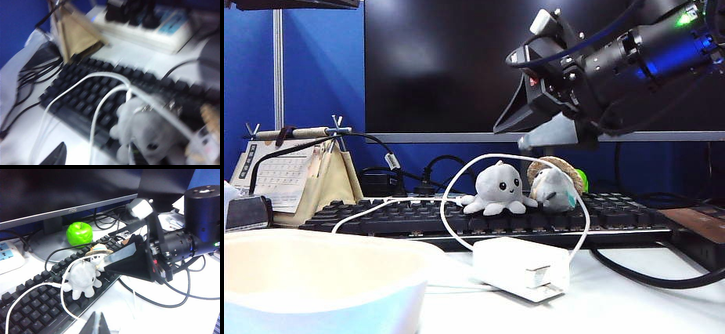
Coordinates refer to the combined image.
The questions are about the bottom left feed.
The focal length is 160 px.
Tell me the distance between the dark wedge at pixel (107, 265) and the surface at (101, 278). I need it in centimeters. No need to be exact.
~11 cm
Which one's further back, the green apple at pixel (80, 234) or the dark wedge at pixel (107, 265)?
the green apple
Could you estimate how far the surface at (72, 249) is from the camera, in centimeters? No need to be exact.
~50 cm
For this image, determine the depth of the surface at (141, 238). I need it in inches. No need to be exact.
~12 in
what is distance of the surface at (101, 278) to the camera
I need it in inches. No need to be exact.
~15 in
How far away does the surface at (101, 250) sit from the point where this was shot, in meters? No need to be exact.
~0.38 m
